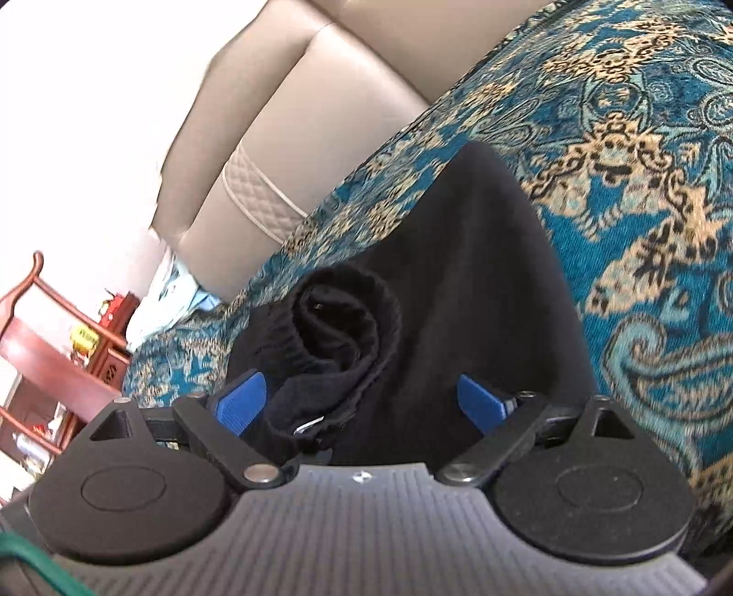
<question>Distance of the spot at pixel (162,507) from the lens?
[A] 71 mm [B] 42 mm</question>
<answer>B</answer>
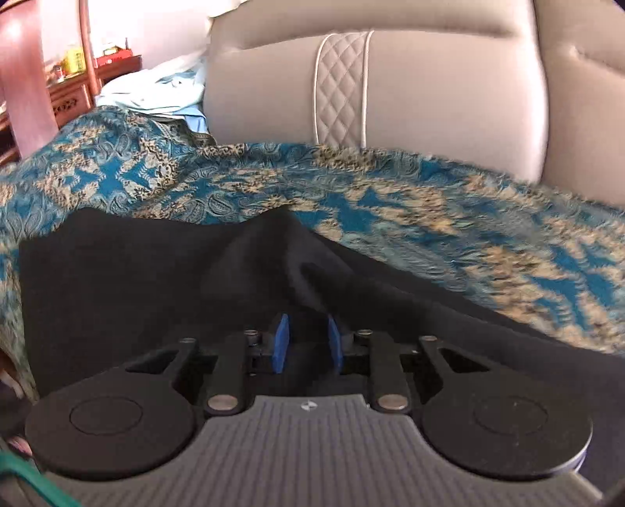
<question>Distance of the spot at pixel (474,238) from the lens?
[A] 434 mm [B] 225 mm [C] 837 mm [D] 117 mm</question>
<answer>B</answer>
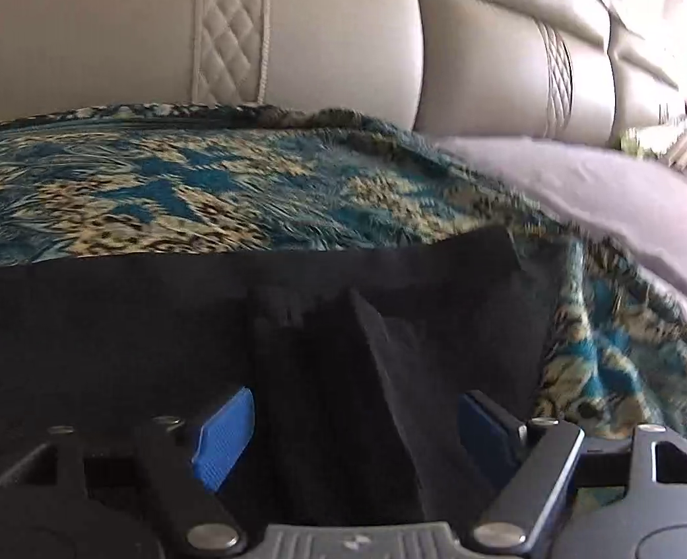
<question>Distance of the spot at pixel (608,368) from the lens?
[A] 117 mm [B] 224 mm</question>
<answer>B</answer>
